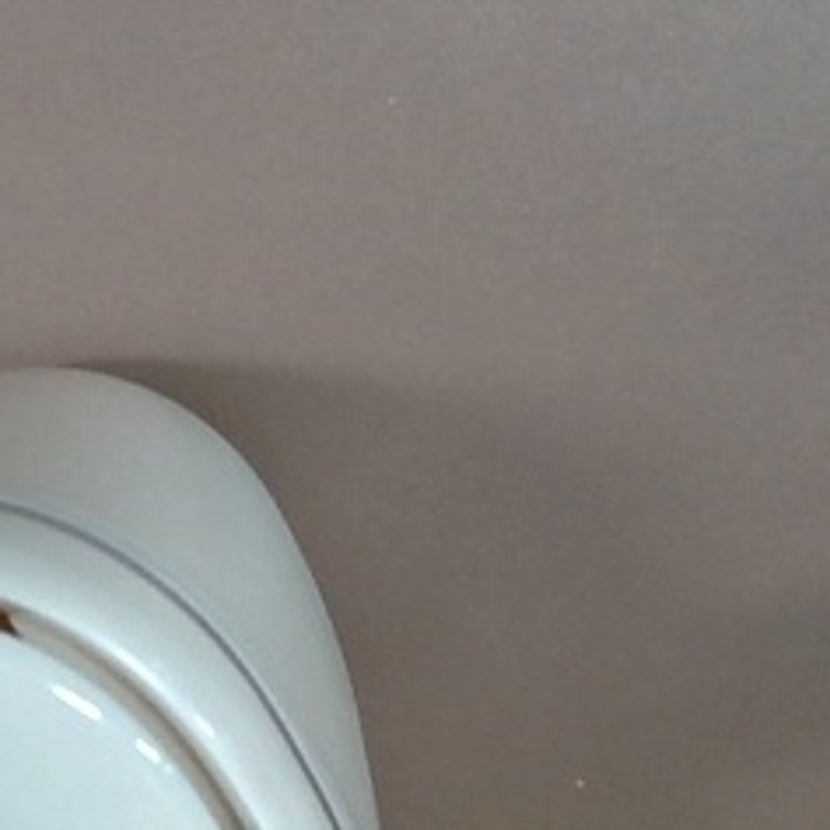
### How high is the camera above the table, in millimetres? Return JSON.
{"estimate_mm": 260}

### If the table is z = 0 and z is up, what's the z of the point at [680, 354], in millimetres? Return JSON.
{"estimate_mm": 0}

